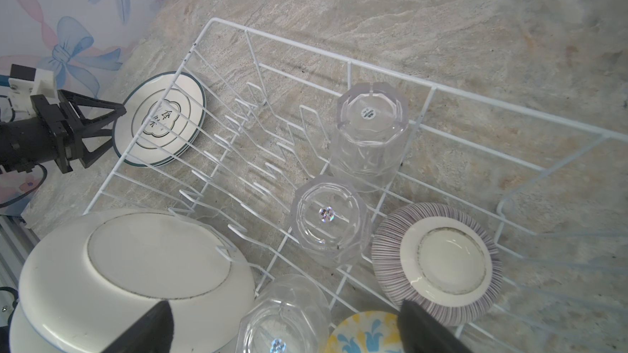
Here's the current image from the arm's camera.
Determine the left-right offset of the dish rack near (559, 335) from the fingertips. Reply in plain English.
10.1 inches right, roughly.

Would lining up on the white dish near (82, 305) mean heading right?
no

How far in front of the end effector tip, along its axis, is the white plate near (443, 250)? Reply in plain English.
About 3.4 inches, forward only.

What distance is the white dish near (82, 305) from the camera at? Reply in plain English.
About 6.6 inches from the camera.

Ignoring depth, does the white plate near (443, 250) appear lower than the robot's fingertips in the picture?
No.

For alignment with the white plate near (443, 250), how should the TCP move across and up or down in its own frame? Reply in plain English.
You'd move 5.1 inches right and 2.0 inches down.

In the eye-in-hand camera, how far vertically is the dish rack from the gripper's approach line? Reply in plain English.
Approximately 5.3 inches down.

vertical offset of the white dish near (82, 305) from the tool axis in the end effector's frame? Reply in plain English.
Move the gripper 2.5 inches down.

